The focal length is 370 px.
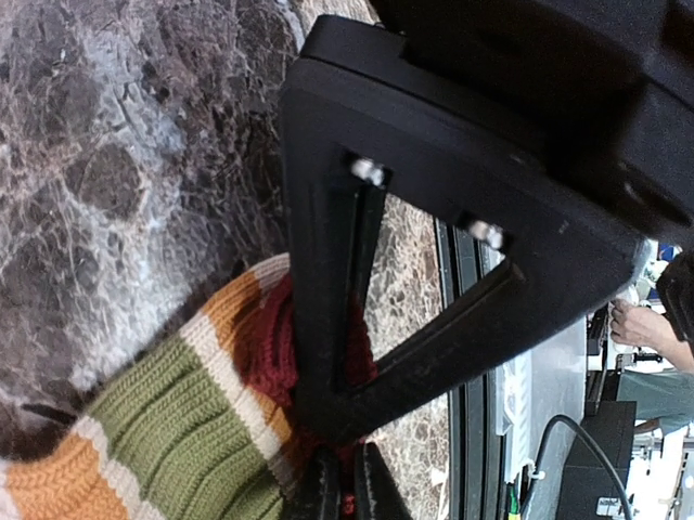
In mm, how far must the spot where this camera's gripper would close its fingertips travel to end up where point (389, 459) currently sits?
41

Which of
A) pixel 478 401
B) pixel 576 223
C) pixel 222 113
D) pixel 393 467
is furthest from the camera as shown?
pixel 478 401

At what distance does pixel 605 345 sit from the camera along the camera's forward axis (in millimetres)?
577

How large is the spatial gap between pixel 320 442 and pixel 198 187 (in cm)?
7.1

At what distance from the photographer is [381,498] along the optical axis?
0.064 m

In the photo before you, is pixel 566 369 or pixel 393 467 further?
pixel 566 369

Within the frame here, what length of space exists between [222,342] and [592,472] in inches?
20.56

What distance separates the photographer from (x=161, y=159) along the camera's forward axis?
0.075 meters

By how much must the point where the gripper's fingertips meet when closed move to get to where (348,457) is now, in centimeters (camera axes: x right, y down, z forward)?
(0.0, -0.4, -0.7)

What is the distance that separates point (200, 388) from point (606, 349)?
783mm

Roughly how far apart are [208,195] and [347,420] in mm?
62

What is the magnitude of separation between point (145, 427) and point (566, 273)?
0.252ft

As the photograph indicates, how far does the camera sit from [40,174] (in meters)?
0.055

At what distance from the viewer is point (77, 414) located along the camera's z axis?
0.057 m

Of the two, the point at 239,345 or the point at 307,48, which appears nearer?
the point at 307,48

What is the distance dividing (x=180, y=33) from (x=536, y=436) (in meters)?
0.347

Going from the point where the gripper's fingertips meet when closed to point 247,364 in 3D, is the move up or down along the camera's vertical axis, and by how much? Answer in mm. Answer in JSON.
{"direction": "up", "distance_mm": 31}

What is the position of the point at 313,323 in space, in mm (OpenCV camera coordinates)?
(-5, 12, 74)

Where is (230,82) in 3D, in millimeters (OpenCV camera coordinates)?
(-29, -48, 89)

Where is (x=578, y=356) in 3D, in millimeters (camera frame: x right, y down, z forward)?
(340, 135, 440)

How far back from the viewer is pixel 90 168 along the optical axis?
0.208 ft

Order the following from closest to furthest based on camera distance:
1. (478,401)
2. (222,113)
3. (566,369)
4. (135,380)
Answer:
(135,380) → (222,113) → (478,401) → (566,369)

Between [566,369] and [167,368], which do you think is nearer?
[167,368]

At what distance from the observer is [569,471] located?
14.93 inches

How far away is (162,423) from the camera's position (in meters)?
0.063

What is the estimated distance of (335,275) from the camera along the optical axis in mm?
71

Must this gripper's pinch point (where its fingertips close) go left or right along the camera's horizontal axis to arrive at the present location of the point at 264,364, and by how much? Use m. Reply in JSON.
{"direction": "left", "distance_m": 0.018}
